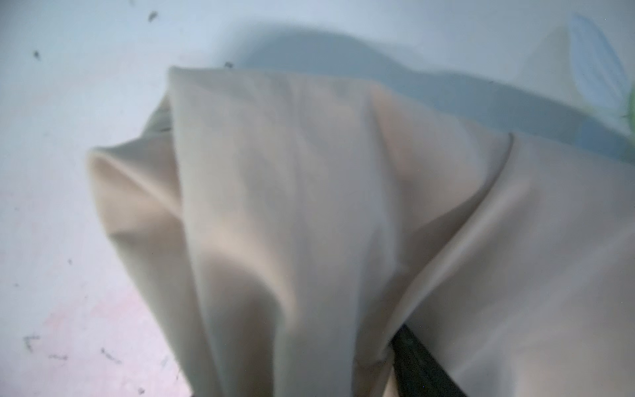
**At what distance from the camera does the surface at <328, 38> appear, in cm? Just the number.**
10.6

**Which of the surface at <572, 67> and the surface at <109, 125> is at the front, depth-wise?**
surface at <109, 125>

**camera to the surface at <254, 343> distance pls
(in cm) Just the number.**
7.9

**Say the depth of the surface at <553, 131>. (in cm) Just the number.**
12.8

